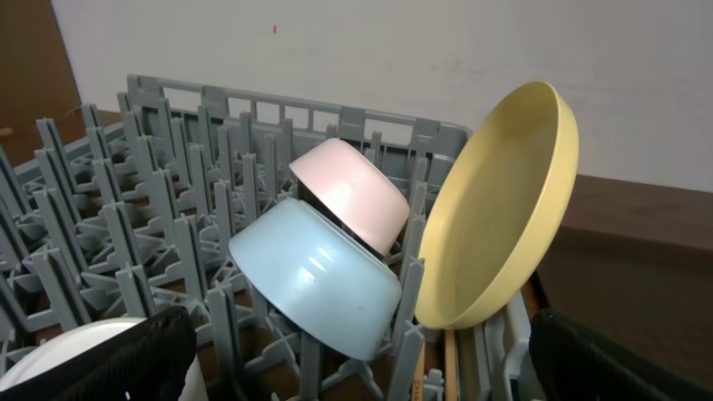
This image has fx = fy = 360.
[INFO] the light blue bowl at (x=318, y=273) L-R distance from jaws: 2.1 centimetres left
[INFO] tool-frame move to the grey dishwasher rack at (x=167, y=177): 16.3 centimetres left, then 4.5 centimetres down, then 21.2 centimetres forward
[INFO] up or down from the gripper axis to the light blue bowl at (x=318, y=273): down
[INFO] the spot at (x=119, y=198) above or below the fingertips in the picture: above
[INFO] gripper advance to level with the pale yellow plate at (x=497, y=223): 17.5 centimetres
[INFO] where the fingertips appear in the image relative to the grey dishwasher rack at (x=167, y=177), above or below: below
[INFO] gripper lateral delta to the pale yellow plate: 10.8 centimetres right
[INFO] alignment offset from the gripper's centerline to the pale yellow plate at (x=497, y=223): 10.8 centimetres right, then 6.8 centimetres down
